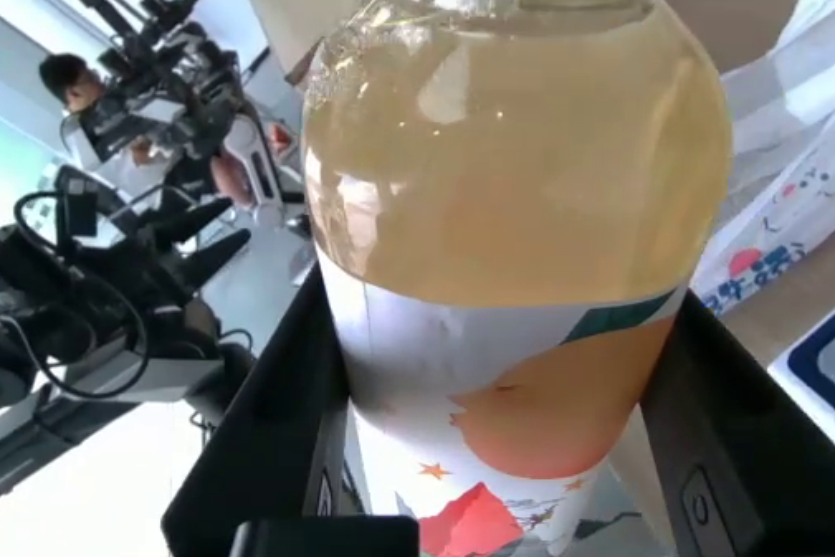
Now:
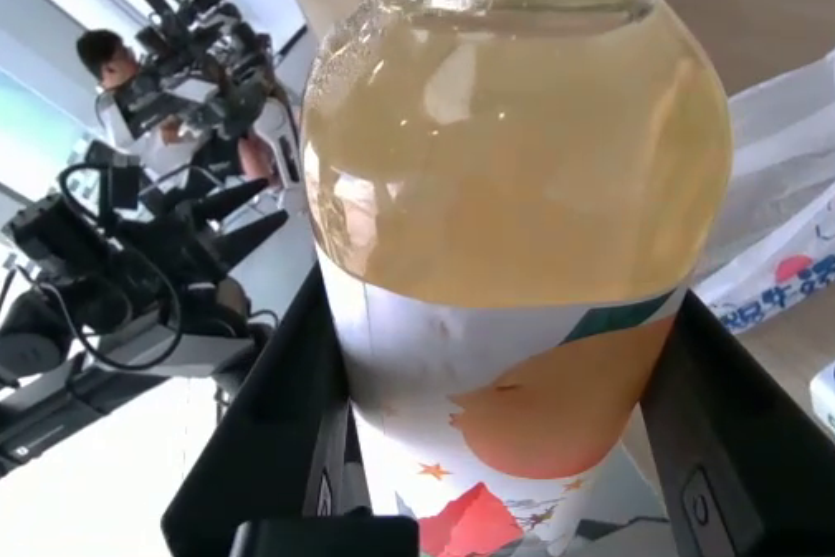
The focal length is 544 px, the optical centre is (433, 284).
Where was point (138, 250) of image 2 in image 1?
[99, 277]
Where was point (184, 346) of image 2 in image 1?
[152, 370]
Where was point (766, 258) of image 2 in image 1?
[719, 252]
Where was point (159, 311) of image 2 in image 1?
[125, 337]
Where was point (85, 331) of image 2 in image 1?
[49, 362]
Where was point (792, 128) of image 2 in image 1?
[740, 124]
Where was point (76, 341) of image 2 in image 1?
[40, 372]
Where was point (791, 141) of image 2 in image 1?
[739, 137]
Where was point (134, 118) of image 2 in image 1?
[101, 141]
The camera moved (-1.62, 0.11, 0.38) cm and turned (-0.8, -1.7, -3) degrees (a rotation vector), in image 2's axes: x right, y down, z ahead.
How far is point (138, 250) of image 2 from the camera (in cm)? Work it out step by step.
Same point in image 1: (99, 277)
Lens distortion: small
Corrected for the turn = (99, 277) rotated by (0.8, 1.7, 3) degrees = (122, 253)
Disparity in x = 122 - 138 = -16 px
Pixels from centre = 122 - 433 = -311 px
Depth = (focal length × move right - pixels from centre × move ahead) / disparity = (544 × (-1.62) - (-311) × 0.38) / (-16) = (-881.28 - (-118.18)) / (-16) = -763.1 / (-16) = 47.7 cm
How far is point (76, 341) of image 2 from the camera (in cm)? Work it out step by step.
Same point in image 1: (40, 372)
Lens distortion: small
Corrected for the turn = (40, 372) rotated by (0.8, 1.7, 3) degrees = (61, 343)
Disparity in x = 61 - 76 = -15 px
Pixels from centre = 61 - 433 = -372 px
Depth = (focal length × move right - pixels from centre × move ahead) / disparity = (544 × (-1.62) - (-372) × 0.38) / (-15) = (-881.28 - (-141.36)) / (-15) = -739.92 / (-15) = 49.3 cm
